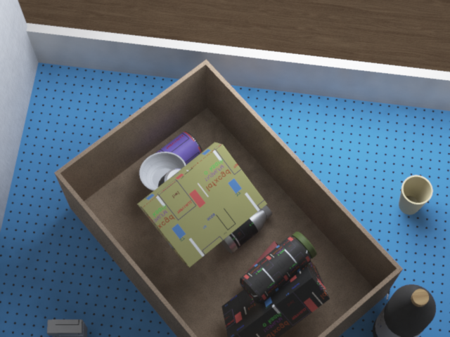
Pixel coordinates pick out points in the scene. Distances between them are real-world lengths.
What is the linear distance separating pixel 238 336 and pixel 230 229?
0.218 m

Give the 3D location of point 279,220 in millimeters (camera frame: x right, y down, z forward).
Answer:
(121, 115, 2161)

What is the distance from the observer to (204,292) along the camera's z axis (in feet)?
6.892

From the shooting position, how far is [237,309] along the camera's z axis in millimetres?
1981

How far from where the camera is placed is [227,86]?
203.9 cm

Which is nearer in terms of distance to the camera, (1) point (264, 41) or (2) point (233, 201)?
(2) point (233, 201)

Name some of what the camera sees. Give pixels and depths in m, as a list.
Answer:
- bottle [406, 313]: 1.822 m

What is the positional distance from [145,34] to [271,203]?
1.393 meters

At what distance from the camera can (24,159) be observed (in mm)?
2216

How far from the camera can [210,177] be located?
6.409ft

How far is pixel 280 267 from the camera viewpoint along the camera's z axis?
6.229 ft

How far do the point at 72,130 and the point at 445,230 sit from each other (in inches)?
34.36

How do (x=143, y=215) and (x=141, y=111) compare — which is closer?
(x=141, y=111)

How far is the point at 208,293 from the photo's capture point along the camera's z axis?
2.100m

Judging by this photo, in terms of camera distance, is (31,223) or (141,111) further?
(31,223)

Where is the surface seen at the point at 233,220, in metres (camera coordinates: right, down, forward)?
(0.018, 0.105, 1.974)

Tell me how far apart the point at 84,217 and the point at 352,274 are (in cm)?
59.1

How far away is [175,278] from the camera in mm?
2112
